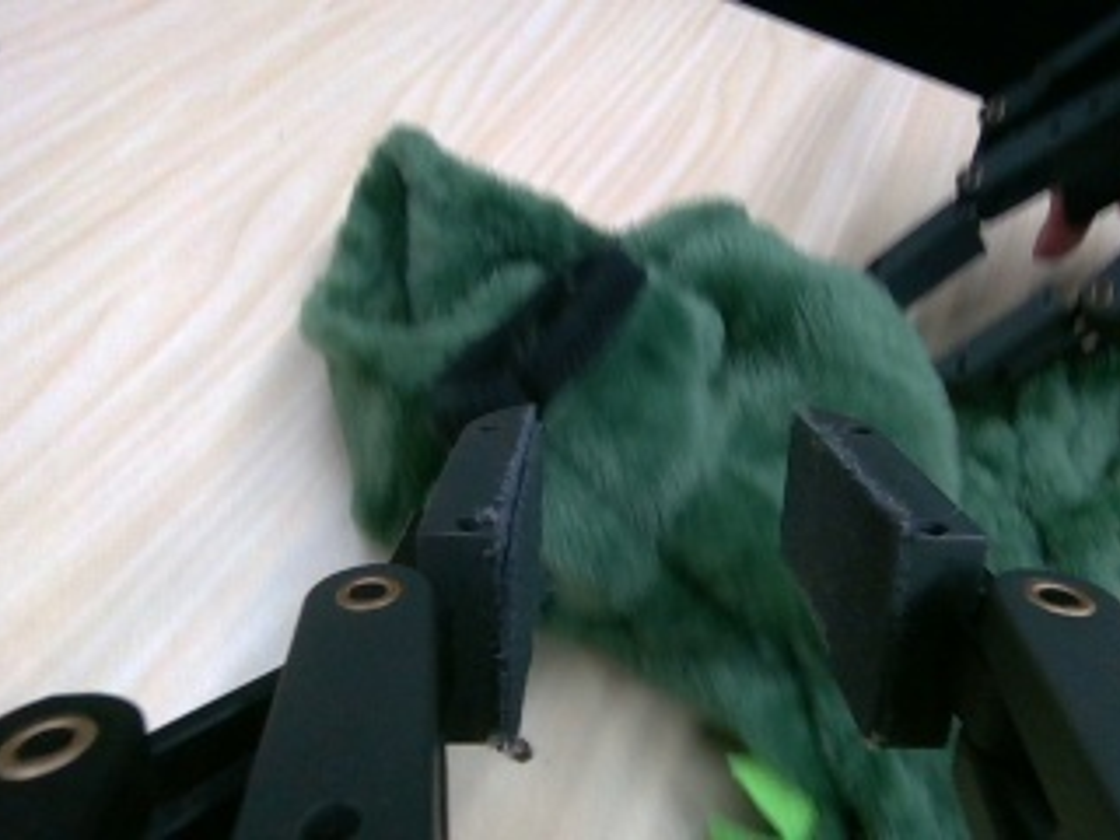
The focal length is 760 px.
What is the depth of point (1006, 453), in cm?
20.8
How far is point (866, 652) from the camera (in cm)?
7.9
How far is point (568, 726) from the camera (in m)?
0.174
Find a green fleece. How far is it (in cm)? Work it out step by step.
Pixel: (764, 334)
Edge pixels: (651, 677), (798, 254)
Size in the image = √((798 − 651)² + (677 − 254)²) = 448 px
True size ≈ 10.0 cm
Depth = focal length × true size ÷ size in the image = 760 × 10.0 ÷ 448 = 17.0 cm
